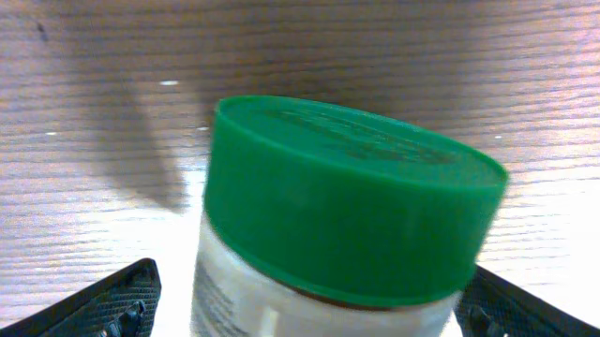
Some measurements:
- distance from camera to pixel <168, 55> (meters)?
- 0.095 meters
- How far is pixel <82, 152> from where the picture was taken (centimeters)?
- 10.4 centimeters
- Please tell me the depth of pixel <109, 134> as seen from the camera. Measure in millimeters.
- 102 millimeters
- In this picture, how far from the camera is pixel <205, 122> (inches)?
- 4.1 inches
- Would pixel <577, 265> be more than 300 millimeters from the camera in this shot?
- no
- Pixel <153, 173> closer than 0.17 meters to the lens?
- yes
